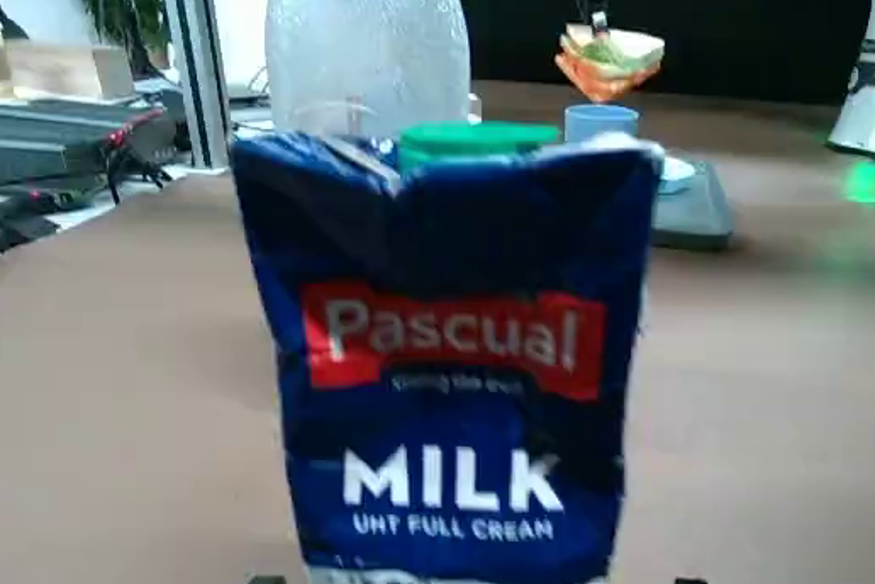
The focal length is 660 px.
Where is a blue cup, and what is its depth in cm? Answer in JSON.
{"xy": [585, 119], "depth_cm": 67.5}
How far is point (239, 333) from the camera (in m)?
0.467
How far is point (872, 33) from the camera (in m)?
1.113
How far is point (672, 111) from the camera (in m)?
1.493
